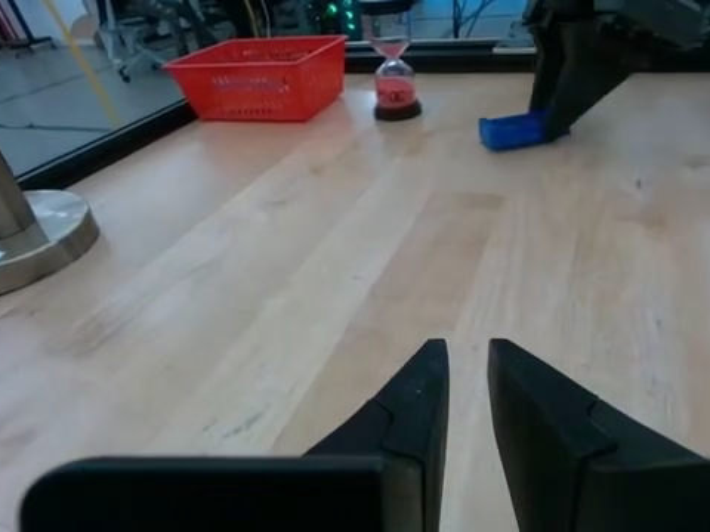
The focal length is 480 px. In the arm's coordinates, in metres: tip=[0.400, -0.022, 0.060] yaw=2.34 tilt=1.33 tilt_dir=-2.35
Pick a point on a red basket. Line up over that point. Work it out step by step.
Red basket: at (269, 80)
Spot straight below the gripper: (465, 511)
Gap right in the picture ≈ -0.150 m
Gap up in the picture ≈ 0.379 m
Picture right, in the arm's axes = (cos(yaw), sin(yaw)) = (cos(2.34), sin(2.34)) = (-0.696, 0.718)
Picture up, in the arm's axes = (-sin(yaw), cos(yaw)) = (-0.718, -0.696)
Move = gap right * picture right + gap up * picture up = -0.150 * (-0.696, 0.718) + 0.379 * (-0.718, -0.696) = (-0.168, -0.371) m
Goal = tip + move = (0.400, -0.022) + (-0.168, -0.371) = (0.232, -0.393) m
Length of the move = sqrt((-0.168)^2 + (-0.371)^2) = 0.407 m
Already lined up (within 0.02 m)? 0.407 >= 0.02, so no
